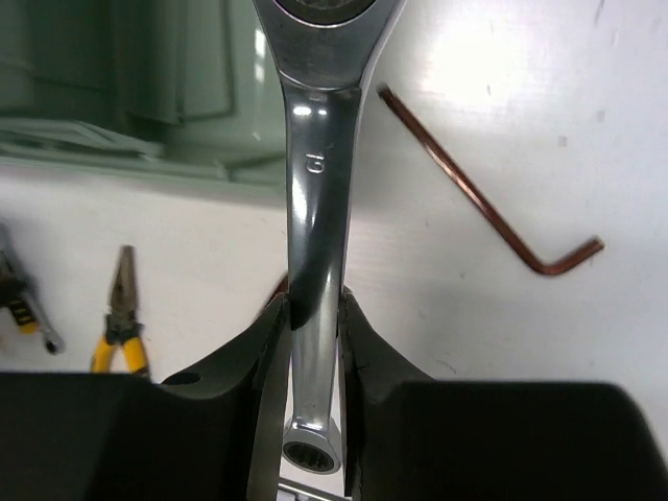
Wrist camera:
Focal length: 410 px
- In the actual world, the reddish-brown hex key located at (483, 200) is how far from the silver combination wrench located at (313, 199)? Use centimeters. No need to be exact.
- 16cm
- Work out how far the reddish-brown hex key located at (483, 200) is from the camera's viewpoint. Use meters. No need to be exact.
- 0.25m
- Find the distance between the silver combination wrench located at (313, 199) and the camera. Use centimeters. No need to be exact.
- 13cm
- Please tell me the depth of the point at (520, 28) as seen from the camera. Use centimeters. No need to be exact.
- 23cm
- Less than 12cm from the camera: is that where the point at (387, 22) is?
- yes
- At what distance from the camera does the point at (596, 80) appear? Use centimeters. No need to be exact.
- 22cm
